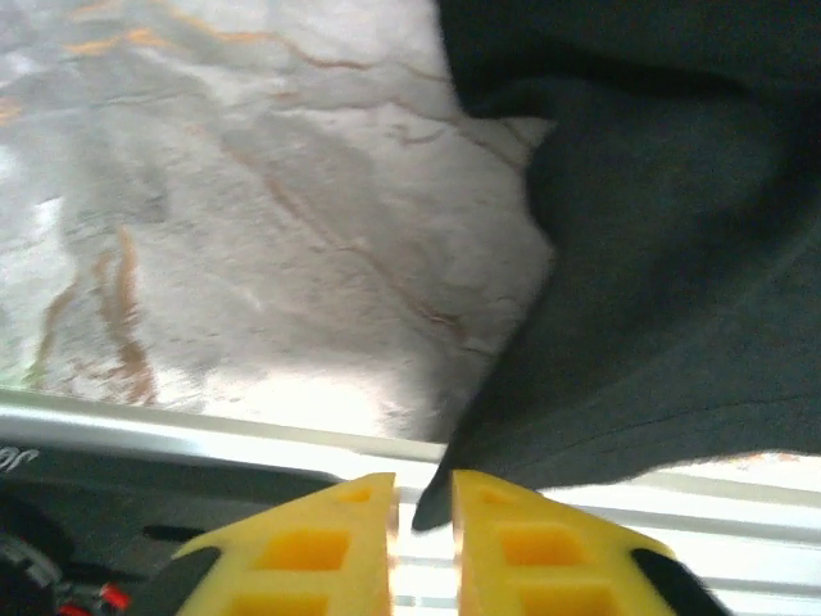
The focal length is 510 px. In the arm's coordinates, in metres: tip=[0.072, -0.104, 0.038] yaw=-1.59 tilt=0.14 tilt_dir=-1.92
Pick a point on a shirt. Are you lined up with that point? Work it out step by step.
Shirt: at (667, 257)
Going straight down, the gripper lands at: (406, 392)
Offset right in the image: about 0.058 m
Offset up in the image: about 0.032 m
Image right, in the arm's axes = (cos(yaw), sin(yaw)) = (cos(-1.59), sin(-1.59)) = (-0.019, -1.000)
Image up, in the arm's axes = (-sin(yaw), cos(yaw)) = (1.000, -0.019)
Move = offset right * image right + offset up * image up = 0.058 * (-0.019, -1.000) + 0.032 * (1.000, -0.019) = (0.031, -0.059) m
New position = tip + move = (0.072, -0.104) + (0.031, -0.059) = (0.103, -0.163) m
Length of the move = sqrt(0.031^2 + (-0.059)^2) = 0.067 m
Lined up (within 0.02 m)? 0.067 >= 0.02, so no
